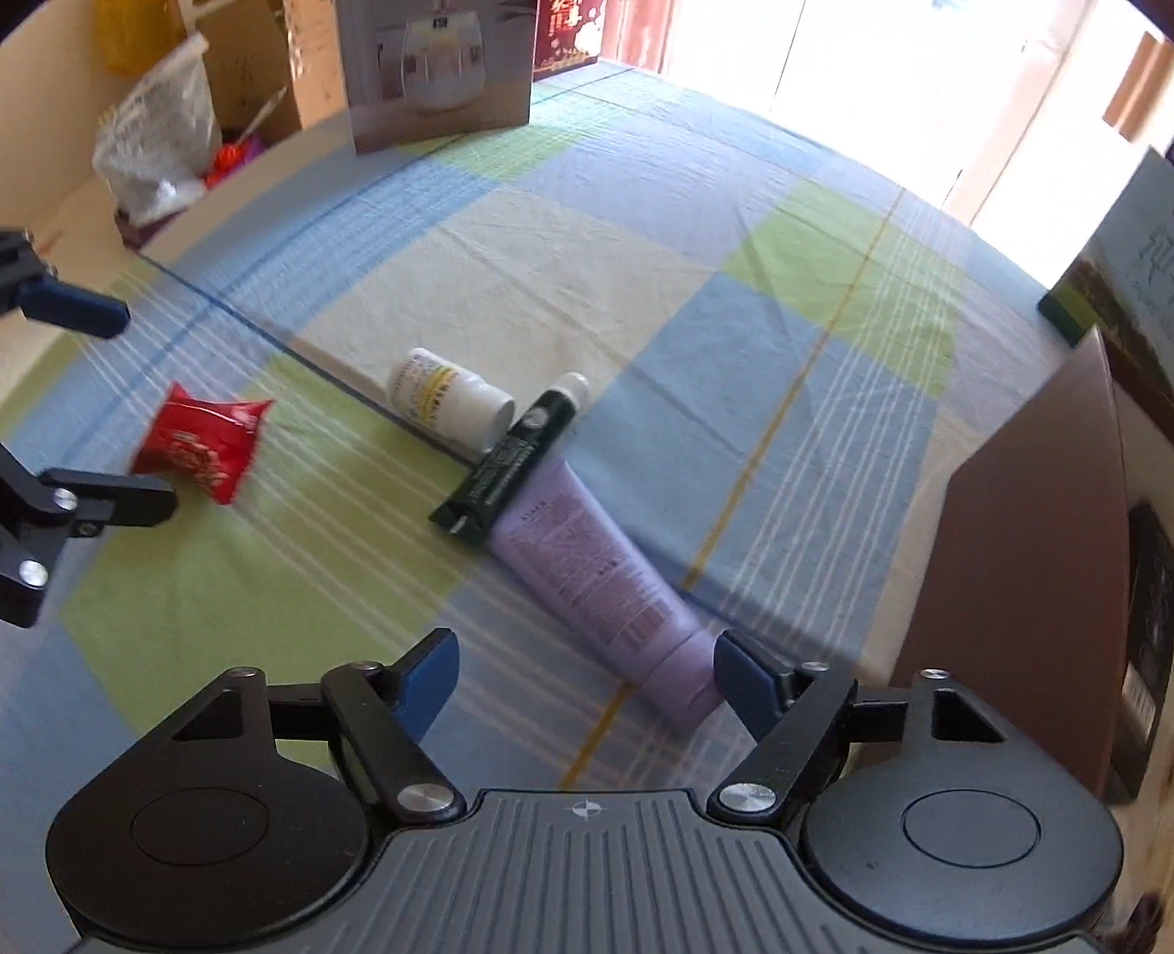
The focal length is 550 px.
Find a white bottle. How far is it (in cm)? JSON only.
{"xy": [451, 400], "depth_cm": 19.7}
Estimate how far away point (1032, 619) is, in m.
0.12
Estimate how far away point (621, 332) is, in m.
0.25
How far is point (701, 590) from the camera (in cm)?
20.1
